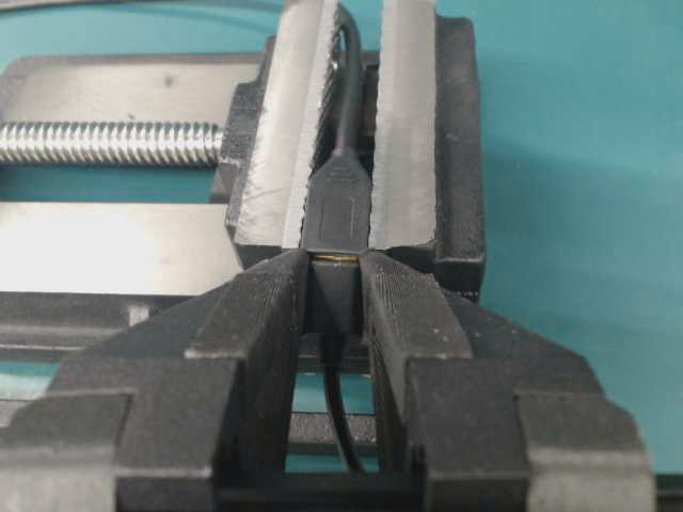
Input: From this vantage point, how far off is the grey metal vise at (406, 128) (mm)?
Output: Approximately 202mm
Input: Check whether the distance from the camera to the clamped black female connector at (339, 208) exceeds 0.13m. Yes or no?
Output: Yes
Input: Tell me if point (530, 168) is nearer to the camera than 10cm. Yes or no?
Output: No
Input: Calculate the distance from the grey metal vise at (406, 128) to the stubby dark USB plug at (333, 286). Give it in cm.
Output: Approximately 6.2cm
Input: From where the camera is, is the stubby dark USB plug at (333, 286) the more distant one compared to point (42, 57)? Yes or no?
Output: No
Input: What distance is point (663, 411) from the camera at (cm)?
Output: Approximately 20.6cm
